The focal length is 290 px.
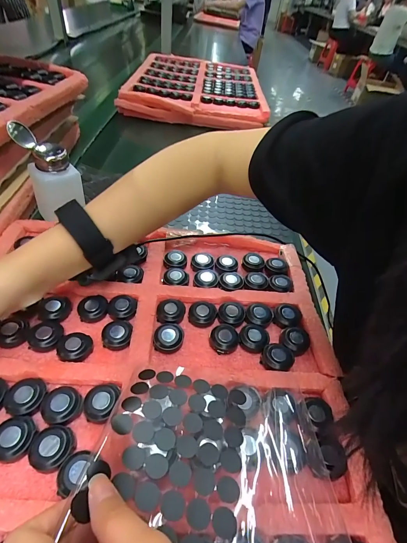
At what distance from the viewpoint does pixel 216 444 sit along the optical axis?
190mm

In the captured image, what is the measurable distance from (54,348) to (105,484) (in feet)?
0.518

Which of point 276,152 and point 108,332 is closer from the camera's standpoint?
point 276,152

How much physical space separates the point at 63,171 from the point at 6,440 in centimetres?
29.7

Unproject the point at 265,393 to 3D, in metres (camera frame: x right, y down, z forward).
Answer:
(0.055, 0.108, 0.255)

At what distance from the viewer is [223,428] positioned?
201 mm

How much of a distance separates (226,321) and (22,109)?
38.5cm

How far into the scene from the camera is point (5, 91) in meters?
0.410

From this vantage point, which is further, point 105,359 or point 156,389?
point 105,359

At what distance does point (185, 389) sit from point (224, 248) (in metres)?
0.224

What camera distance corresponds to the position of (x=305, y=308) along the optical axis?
1.074ft

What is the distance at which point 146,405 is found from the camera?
20.1cm

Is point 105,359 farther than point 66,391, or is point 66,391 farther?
point 105,359

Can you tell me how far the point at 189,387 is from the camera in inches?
8.77

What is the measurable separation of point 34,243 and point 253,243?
0.266 m

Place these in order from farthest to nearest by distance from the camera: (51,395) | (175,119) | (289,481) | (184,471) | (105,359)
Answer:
1. (175,119)
2. (105,359)
3. (51,395)
4. (289,481)
5. (184,471)

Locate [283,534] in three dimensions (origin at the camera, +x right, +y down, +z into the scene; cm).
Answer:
(5.3, 17.5, 19.1)

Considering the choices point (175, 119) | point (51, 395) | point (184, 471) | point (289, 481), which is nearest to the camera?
point (184, 471)

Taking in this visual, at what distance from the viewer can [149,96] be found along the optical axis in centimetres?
72.1

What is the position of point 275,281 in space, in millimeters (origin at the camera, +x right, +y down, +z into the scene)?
(88, 12, 352)

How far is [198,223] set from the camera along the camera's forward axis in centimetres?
45.7

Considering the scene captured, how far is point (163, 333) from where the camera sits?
0.285 m

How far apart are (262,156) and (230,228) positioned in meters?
0.224
